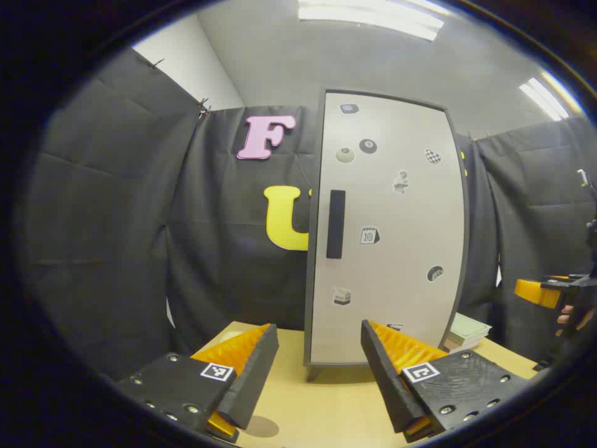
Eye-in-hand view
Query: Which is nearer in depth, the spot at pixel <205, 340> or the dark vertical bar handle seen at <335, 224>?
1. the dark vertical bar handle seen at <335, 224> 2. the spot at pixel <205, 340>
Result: 1
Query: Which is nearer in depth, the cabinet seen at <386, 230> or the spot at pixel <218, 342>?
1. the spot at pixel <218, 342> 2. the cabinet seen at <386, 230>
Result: 2
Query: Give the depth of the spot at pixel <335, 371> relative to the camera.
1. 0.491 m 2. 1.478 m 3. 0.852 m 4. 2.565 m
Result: 1
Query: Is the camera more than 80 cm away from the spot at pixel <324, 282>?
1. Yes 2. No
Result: 2
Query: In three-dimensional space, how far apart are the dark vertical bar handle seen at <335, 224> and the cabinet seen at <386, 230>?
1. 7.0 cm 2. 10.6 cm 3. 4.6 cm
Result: 2
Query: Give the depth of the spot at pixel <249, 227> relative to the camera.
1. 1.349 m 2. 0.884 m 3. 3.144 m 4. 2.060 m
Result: 2
